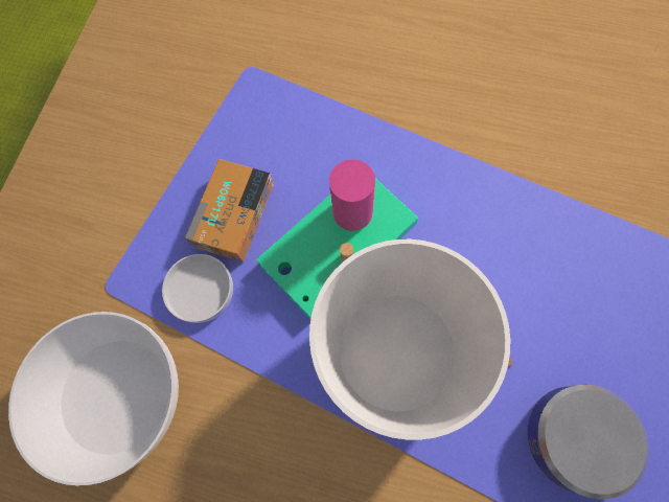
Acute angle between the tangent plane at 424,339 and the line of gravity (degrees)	90 deg
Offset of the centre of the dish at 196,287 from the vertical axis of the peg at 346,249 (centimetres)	14.3 centimetres
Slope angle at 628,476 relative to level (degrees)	1 deg
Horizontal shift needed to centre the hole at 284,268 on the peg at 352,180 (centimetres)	8.4 centimetres
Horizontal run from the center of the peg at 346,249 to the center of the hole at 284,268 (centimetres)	5.9 centimetres
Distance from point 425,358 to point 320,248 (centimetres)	13.8 centimetres
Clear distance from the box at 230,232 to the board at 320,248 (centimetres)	1.5 centimetres
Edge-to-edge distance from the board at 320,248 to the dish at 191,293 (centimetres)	2.8 centimetres
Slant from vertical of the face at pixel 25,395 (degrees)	13 deg
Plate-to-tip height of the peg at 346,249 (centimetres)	2.3 centimetres
